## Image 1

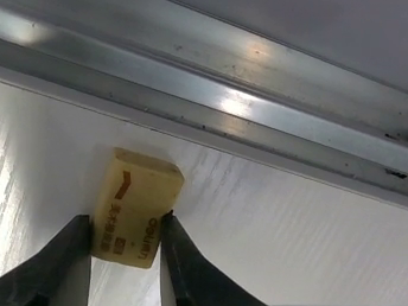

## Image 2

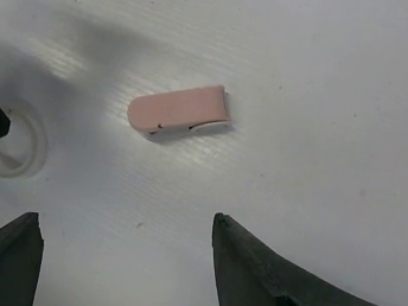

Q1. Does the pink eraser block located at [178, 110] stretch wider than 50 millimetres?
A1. no

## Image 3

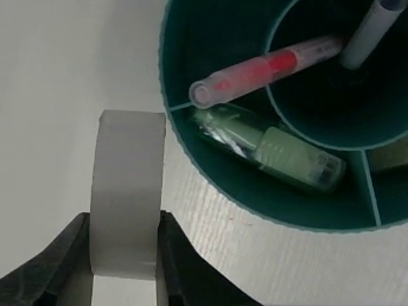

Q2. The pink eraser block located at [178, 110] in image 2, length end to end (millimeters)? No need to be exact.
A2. 66

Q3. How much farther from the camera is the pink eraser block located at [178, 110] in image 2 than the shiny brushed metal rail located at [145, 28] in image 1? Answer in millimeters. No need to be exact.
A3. 124

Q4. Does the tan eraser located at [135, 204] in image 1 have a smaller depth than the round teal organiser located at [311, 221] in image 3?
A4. yes

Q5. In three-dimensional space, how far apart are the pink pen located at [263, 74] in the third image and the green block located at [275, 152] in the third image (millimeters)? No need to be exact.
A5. 86

